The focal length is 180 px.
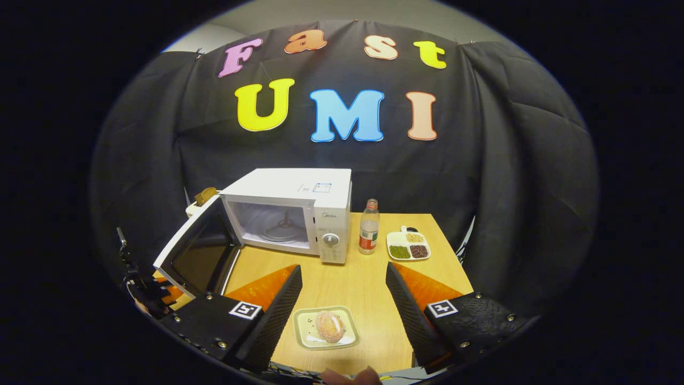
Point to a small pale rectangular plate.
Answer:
(307, 333)

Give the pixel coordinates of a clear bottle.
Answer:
(368, 228)

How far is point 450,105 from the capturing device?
59.9cm

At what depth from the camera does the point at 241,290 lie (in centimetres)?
8.4

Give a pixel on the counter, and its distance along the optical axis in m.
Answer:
[363, 283], 0.425 m

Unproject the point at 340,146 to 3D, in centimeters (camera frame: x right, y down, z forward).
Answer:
(-1.3, -24.0, 69.0)

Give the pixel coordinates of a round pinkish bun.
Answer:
[329, 326]

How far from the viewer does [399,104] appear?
61.8 cm

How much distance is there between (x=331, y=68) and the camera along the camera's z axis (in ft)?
1.821

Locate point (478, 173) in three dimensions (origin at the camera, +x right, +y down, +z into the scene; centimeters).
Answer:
(70.8, -13.5, 67.5)

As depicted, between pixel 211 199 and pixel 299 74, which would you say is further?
pixel 299 74

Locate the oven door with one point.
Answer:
[197, 251]

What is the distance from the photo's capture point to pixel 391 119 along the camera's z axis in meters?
0.644

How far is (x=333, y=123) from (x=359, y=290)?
0.697 m

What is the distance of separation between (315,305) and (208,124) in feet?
3.387

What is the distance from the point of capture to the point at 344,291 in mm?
402

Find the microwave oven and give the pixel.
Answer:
(291, 214)

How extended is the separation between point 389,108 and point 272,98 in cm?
52.5

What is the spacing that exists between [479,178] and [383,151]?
0.550 m

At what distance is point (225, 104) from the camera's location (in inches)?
22.90

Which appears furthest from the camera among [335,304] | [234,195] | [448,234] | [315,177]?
[448,234]

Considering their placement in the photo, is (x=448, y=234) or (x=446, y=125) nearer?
(x=446, y=125)

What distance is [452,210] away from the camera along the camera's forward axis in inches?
29.97
